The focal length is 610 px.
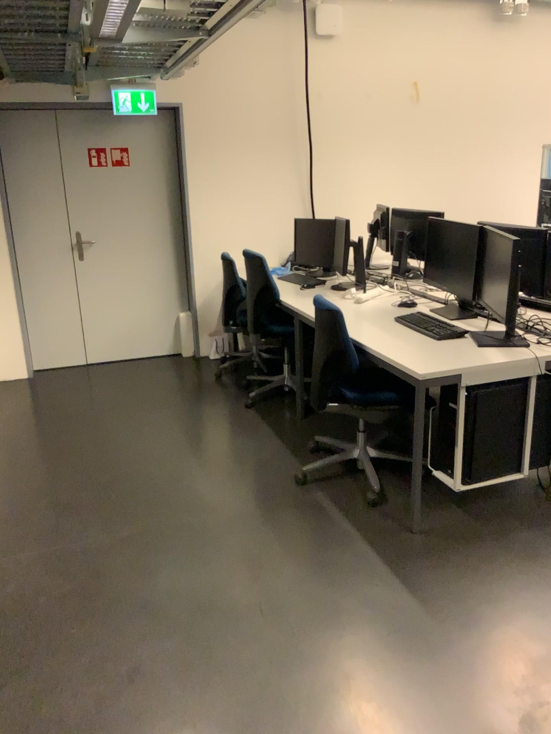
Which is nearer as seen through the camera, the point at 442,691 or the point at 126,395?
the point at 442,691

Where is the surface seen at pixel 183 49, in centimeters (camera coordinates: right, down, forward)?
(-49, -168, 333)

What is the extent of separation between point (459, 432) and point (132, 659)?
5.02 ft

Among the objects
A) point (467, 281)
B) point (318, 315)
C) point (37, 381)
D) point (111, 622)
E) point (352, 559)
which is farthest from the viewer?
point (37, 381)

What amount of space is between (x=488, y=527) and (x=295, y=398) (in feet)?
5.64

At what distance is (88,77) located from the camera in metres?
3.81

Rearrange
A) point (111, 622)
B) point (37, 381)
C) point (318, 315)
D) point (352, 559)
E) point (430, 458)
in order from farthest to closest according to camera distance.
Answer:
point (37, 381)
point (318, 315)
point (430, 458)
point (352, 559)
point (111, 622)

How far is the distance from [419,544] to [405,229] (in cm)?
264

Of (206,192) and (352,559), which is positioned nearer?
(352,559)

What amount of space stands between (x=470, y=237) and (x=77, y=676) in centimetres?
251

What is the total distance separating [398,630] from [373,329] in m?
1.46

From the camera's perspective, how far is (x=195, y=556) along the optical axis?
2529 mm

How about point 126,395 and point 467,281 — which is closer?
point 467,281

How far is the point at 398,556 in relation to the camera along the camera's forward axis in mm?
2488

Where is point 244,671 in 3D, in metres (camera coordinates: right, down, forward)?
(-0.10, 0.98, 1.94)

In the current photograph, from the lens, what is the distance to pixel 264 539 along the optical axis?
2.65 meters

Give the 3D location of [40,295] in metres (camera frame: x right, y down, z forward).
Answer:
(-1.87, -0.51, 4.91)

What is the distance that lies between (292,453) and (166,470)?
709mm

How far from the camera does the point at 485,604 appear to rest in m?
2.20

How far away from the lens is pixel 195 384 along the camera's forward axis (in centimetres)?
461

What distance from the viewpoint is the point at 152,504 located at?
2.93 m

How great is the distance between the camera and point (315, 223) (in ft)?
15.2

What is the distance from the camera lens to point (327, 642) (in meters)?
2.04
